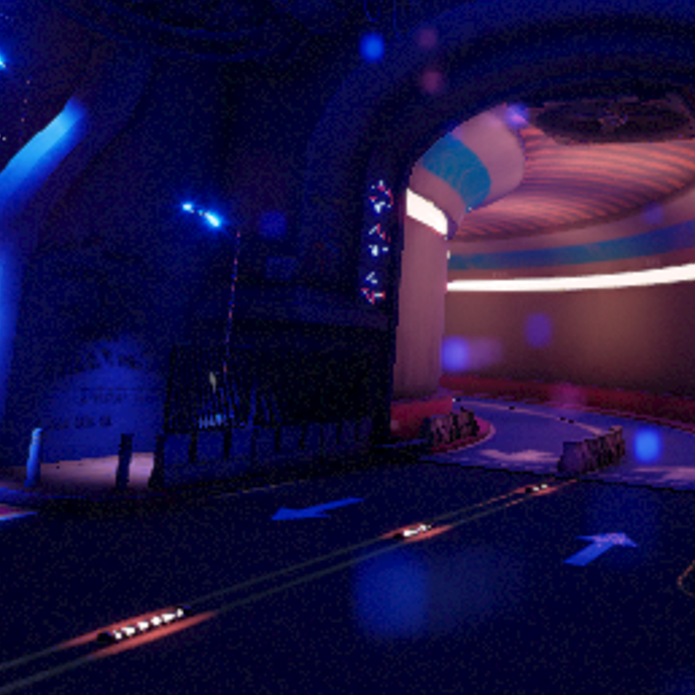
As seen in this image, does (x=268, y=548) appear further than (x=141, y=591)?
Yes

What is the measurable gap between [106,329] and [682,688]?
16726mm

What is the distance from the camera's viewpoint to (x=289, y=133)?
23.8 m

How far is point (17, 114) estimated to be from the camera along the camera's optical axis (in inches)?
1067

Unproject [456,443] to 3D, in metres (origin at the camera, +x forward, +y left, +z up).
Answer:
(29.36, -3.84, -3.01)

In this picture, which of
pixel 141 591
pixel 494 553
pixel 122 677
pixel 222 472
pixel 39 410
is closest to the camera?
pixel 122 677

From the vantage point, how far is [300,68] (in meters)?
23.4

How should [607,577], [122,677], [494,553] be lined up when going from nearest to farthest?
[122,677]
[607,577]
[494,553]

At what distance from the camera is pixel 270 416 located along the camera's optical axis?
2100 cm

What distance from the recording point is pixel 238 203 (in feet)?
80.7

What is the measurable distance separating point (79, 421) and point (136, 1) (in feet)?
32.2

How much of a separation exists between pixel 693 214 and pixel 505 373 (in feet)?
81.3

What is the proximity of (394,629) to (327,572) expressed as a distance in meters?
2.59

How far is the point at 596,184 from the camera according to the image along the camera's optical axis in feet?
139

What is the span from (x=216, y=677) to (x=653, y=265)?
145 ft

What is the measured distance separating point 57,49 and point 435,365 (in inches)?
689

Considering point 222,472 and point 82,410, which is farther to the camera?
point 82,410

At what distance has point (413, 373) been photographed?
31313 millimetres

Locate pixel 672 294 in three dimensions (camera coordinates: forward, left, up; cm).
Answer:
(4670, -1852, 304)

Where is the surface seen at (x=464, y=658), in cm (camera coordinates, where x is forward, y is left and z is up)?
(955, -132, -318)

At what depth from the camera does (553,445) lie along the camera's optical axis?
31.0 metres

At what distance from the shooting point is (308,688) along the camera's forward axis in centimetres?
877

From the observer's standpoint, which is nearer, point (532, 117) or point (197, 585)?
point (197, 585)
